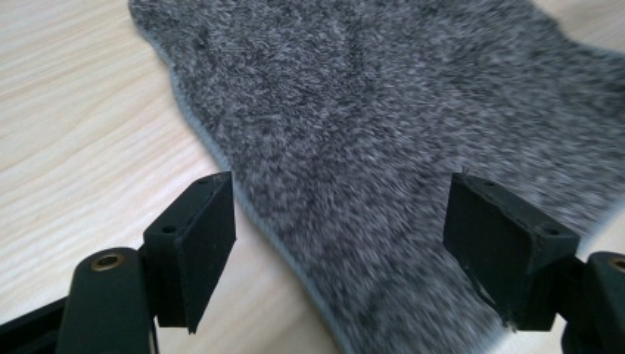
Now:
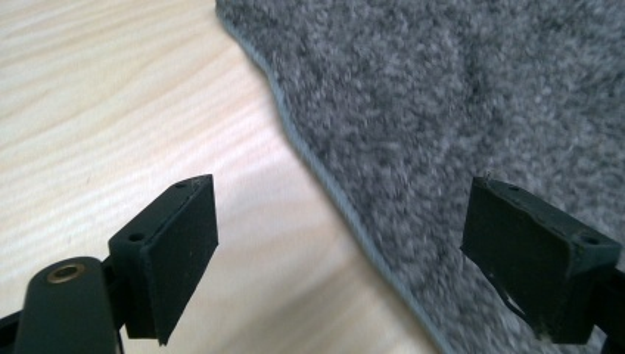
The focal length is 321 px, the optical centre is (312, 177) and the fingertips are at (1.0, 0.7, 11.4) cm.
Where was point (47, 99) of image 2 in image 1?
[3, 144]
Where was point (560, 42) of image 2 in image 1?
[434, 22]
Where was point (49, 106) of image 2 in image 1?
[3, 151]
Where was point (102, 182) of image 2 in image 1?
[51, 217]
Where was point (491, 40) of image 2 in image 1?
[370, 24]
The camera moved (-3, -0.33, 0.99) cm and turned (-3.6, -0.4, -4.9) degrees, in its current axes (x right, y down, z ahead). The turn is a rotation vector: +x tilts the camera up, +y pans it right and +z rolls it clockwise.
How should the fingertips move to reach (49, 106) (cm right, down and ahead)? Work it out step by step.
Same point in image 1: (3, 151)
Lens distortion: small
Without the rotation = (3, 151) rotated by (3.6, 0.4, 4.9) degrees = (9, 104)
Shift in x = 9 - 49 = -40 px
Pixels from centre = 9 - 312 = -303 px
Depth = (focal length * move right - pixels from centre * move ahead) / shift = (321 * (-3) - (-303) * 0.99) / (-40) = (-963 - (-299.97)) / (-40) = -663.03 / (-40) = 16.6 cm
Right of the camera: about -13.8 cm
Down from the camera: about -3.7 cm
From the fingertips = (right, down, depth) - fingertips = (-13.8, -3.7, 16.6) - (1.0, 0.7, 11.4) = (-14.8, -4.4, 5.2) cm
Is that point where the fingertips would close? no
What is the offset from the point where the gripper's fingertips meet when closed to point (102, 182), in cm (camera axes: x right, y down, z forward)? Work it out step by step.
Same point in image 1: (51, 217)
Lens distortion: small
Without the rotation = (51, 217) rotated by (3.6, 0.4, 4.9) degrees = (54, 174)
Shift in x = 54 - 102 = -48 px
Pixels from centre = 54 - 312 = -258 px
Depth = (focal length * move right - pixels from centre * move ahead) / shift = (321 * (-3) - (-258) * 0.99) / (-48) = (-963 - (-255.42)) / (-48) = -707.58 / (-48) = 14.7 cm
Right of the camera = (x - centre x) * depth / focal length = (102 - 312) * 14.7 / 321 = -9.6 cm
Down from the camera = (y - centre y) * depth / focal length = (182 - 177) * 14.7 / 321 = 0.2 cm
From the fingertips = (right, down, depth) - fingertips = (-9.6, 0.2, 14.7) - (1.0, 0.7, 11.4) = (-10.6, -0.5, 3.3) cm
Is that point where the fingertips would close? no
